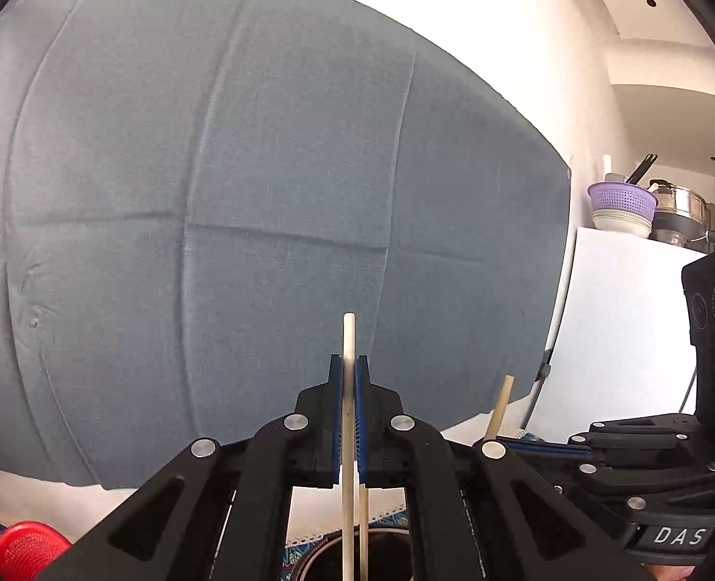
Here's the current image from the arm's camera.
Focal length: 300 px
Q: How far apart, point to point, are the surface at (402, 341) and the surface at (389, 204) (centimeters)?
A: Approx. 16.6cm.
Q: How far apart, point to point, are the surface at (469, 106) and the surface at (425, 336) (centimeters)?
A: Approx. 33.4cm.
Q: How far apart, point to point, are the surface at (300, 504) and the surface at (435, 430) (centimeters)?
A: Approx. 33.4cm.
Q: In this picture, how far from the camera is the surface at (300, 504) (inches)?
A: Approx. 11.8in.
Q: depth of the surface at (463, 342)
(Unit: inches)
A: Approx. 17.2in.
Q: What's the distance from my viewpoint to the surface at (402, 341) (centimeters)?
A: Approx. 36.4cm.
